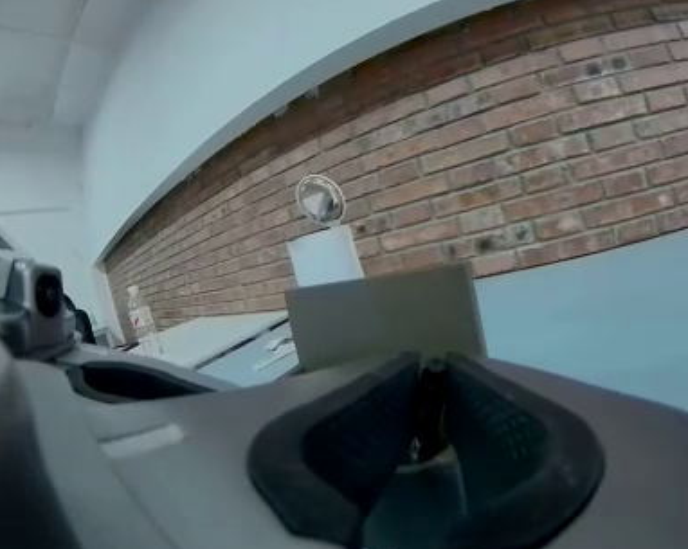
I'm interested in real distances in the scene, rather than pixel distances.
The point at column 577, row 364 and the point at column 443, row 63 are 695 millimeters apart.
The point at column 577, row 364 lies at roughly 208 millimeters from the camera.
Between the point at column 672, row 166 and the point at column 663, row 301, the one that lies farther from the camera is the point at column 672, row 166.
The distance from the camera to the point at column 443, row 63 is 515 millimeters.
The photo places the point at column 654, row 243 at a depth of 320 millimeters.
Measured from the camera, the point at column 627, row 18 is 216 millimeters away.
The depth of the point at column 253, row 355 is 619 millimeters.
